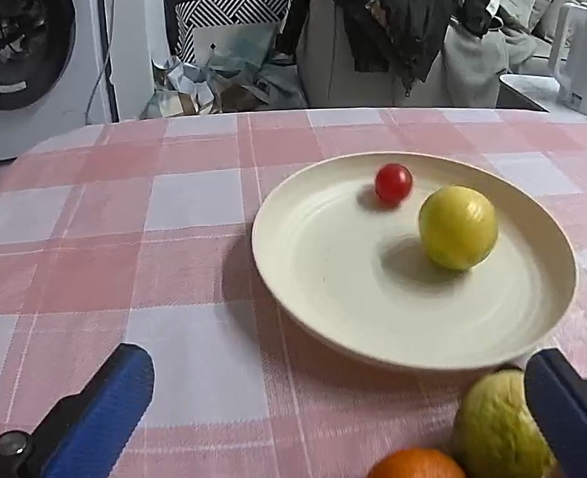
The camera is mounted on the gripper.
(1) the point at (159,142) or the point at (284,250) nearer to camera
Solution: The point at (284,250)
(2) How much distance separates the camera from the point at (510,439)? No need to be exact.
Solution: 155 mm
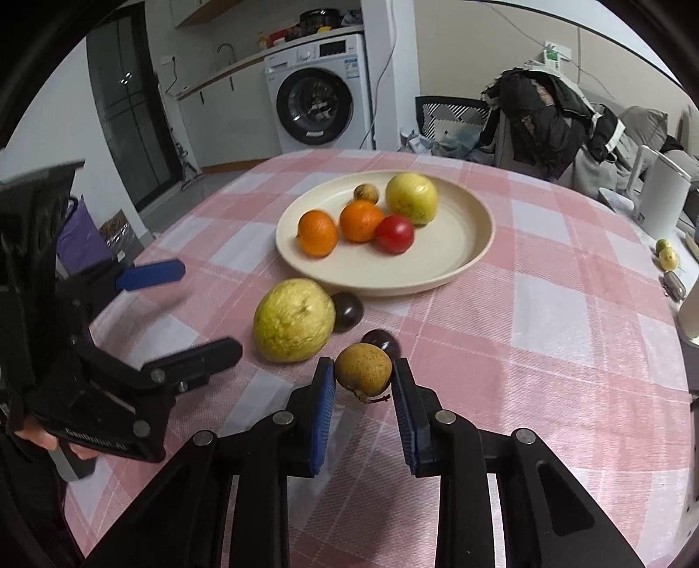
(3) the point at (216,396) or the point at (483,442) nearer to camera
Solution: The point at (483,442)
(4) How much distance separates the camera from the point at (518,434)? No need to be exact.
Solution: 63 mm
